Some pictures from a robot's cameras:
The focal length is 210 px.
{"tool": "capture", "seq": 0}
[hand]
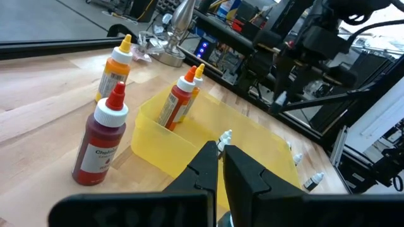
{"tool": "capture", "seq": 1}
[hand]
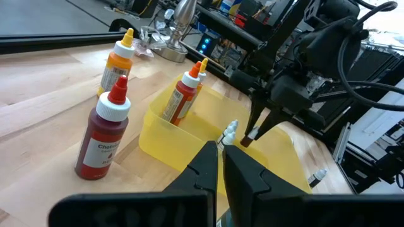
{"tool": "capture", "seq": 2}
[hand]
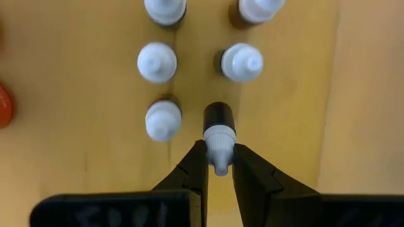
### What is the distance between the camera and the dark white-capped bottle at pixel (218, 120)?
4.4 in.

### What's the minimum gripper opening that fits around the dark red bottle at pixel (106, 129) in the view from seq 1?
1.3 in.

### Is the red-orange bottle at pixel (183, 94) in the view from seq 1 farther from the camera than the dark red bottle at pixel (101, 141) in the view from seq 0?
Yes.

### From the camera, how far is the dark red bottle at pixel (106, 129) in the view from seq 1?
7.4 in.

